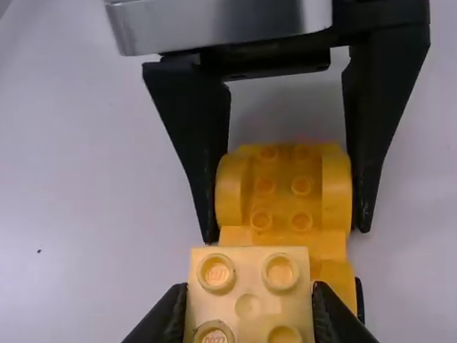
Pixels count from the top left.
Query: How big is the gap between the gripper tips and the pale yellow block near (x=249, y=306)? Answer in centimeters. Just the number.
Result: 0.9
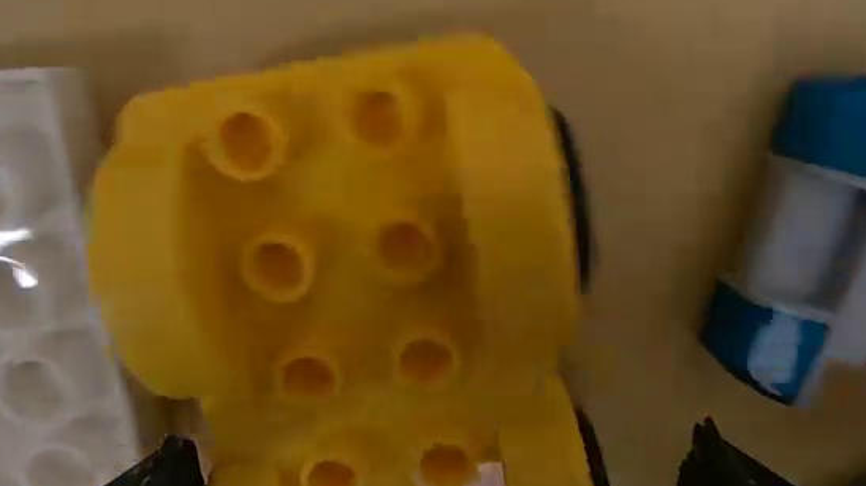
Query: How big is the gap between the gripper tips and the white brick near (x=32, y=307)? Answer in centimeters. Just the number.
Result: 6.5
